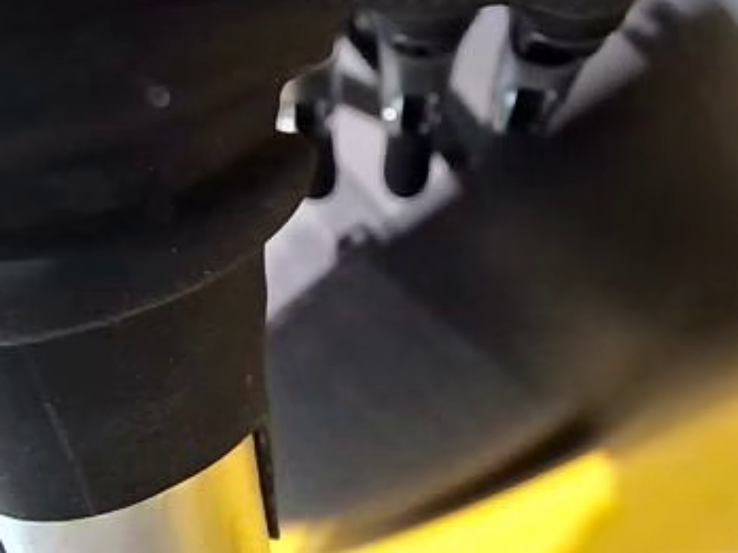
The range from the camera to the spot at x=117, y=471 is 0.079 m.
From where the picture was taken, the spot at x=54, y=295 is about 0.060 m away.
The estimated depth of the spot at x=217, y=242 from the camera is 0.066 m.
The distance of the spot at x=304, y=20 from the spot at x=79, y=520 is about 0.067 m.
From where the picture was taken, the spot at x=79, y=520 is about 0.081 m away.
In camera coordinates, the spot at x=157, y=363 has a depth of 0.074 m.
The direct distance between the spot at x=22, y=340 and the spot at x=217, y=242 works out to 0.022 m.
